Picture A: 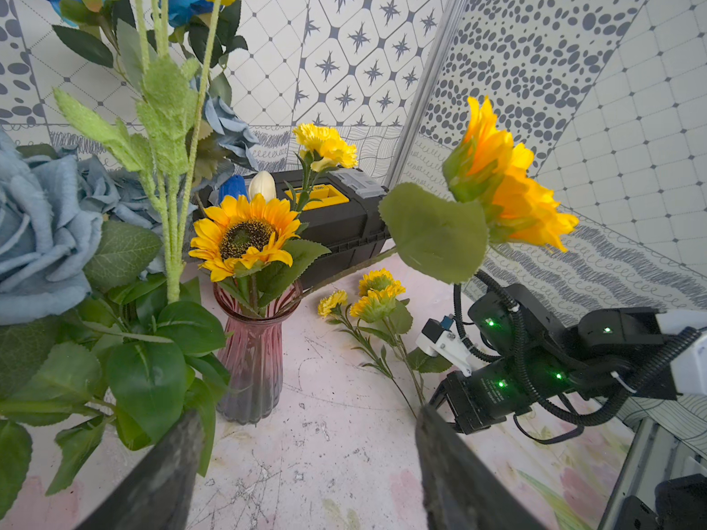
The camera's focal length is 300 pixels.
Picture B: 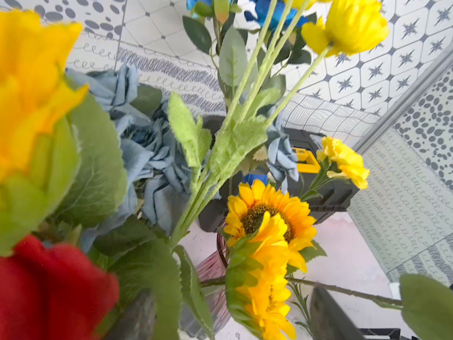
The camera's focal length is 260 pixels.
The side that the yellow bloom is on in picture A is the left.
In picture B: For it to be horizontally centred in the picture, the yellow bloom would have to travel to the left.
